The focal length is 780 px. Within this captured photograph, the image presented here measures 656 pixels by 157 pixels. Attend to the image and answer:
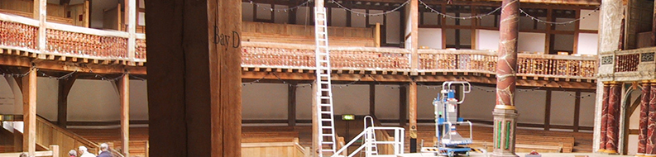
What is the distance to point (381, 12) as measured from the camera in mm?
26995

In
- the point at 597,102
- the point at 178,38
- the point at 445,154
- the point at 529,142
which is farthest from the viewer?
the point at 529,142

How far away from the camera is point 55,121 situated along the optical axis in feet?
76.5

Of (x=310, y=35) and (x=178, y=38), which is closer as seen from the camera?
(x=178, y=38)

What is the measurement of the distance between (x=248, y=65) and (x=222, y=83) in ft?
63.3

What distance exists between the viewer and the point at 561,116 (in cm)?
2714

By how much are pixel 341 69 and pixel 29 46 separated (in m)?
8.75

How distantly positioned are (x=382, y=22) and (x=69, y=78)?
11.1m

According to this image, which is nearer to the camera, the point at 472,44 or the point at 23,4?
the point at 23,4

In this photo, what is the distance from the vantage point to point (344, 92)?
27.5m

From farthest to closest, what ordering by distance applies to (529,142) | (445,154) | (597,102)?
1. (529,142)
2. (597,102)
3. (445,154)

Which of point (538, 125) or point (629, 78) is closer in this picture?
point (629, 78)

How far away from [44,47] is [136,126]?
705 centimetres

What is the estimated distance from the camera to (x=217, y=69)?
115 inches

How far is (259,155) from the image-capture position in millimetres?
21757

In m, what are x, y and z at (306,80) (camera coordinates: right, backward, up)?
(-0.60, -23.29, -0.06)

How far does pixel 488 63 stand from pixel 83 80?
484 inches

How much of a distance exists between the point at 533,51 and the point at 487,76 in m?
3.82

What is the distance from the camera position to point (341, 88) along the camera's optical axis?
2739 centimetres

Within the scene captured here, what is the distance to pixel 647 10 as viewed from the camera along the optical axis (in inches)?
805

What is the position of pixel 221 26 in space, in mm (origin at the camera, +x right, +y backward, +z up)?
(-391, -2950, 195)

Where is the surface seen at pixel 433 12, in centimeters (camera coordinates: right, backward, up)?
(381, -2770, 234)

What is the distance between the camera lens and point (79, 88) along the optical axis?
23854mm
